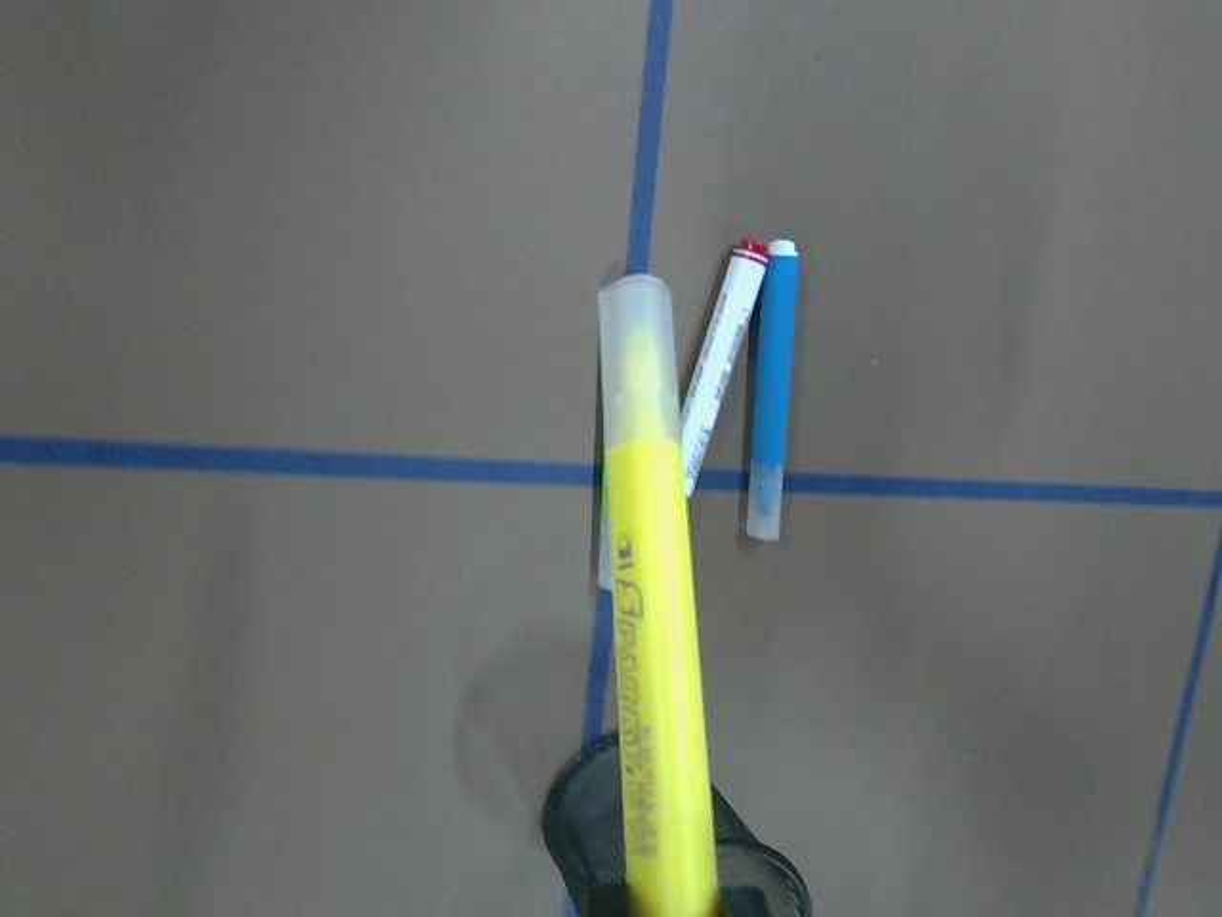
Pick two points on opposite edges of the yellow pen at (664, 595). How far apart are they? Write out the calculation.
Actual size ≈ 1.7 cm
Edge pixels: (616, 599), (694, 594)
Size in the image = √((694 − 616)² + (599 − 594)²) = 78 px
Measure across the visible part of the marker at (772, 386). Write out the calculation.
Actual size ≈ 13.6 cm
Edge pixels: (761, 539), (783, 240)
Size in the image = √((783 − 761)² + (539 − 240)²) = 300 px
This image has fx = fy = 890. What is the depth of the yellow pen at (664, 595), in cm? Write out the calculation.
Distance from the camera = focal length × actual size ÷ size in the image = 890 × 1.7 ÷ 78 = 19.4 cm
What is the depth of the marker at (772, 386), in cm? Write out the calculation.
Distance from the camera = focal length × actual size ÷ size in the image = 890 × 13.6 ÷ 300 = 40.3 cm
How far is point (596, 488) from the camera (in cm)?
39.3
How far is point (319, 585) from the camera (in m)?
0.36
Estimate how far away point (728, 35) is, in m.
0.37
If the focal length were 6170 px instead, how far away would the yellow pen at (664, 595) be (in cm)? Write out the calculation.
Distance from the camera = focal length × actual size ÷ size in the image = 6170 × 1.7 ÷ 78 = 134.5 cm
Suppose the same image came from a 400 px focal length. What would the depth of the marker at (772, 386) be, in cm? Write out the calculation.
Distance from the camera = focal length × actual size ÷ size in the image = 400 × 13.6 ÷ 300 = 18.1 cm
